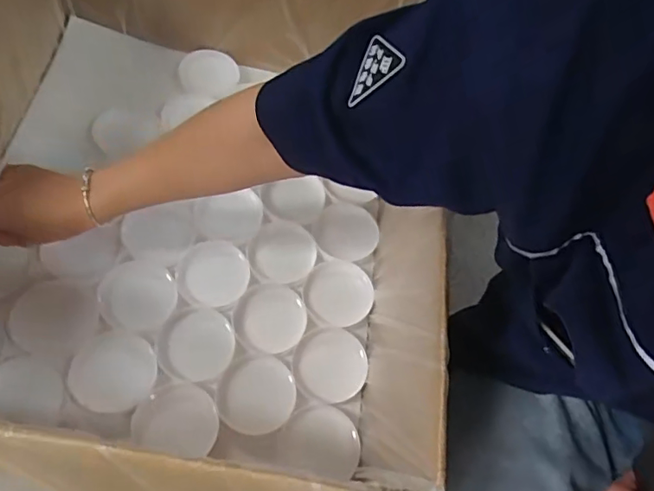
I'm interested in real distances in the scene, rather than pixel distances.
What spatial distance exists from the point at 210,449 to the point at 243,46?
0.513 metres

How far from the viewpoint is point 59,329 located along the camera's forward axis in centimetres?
50.9

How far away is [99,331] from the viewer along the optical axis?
1.679ft

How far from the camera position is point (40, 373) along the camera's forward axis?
0.491 m

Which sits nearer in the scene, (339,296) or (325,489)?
(325,489)

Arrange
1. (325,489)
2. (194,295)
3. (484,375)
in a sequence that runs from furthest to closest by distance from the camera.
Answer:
(194,295)
(484,375)
(325,489)

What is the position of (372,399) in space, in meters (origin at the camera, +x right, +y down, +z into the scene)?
(0.043, 0.146, 0.497)

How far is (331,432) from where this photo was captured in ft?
1.663

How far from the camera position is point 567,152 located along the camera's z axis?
0.759ft

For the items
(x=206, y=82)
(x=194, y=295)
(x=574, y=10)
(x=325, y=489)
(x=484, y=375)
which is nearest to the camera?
(x=574, y=10)

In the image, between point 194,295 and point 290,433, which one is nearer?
point 290,433

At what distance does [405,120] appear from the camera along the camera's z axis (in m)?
0.278

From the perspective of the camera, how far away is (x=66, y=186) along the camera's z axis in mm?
504

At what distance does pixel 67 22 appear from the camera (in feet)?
2.200

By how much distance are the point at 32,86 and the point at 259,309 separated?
38.2 centimetres

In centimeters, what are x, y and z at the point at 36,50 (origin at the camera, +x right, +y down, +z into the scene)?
(-34.4, -23.1, 62.3)

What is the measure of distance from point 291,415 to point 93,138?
15.39 inches

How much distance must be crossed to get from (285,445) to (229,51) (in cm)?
51.2

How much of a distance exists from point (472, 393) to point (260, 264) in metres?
0.258

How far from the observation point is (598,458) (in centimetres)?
42.8

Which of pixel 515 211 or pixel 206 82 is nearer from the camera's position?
pixel 515 211

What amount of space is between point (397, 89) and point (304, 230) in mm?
340

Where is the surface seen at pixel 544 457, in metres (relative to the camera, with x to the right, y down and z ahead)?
(0.169, 0.165, 0.409)
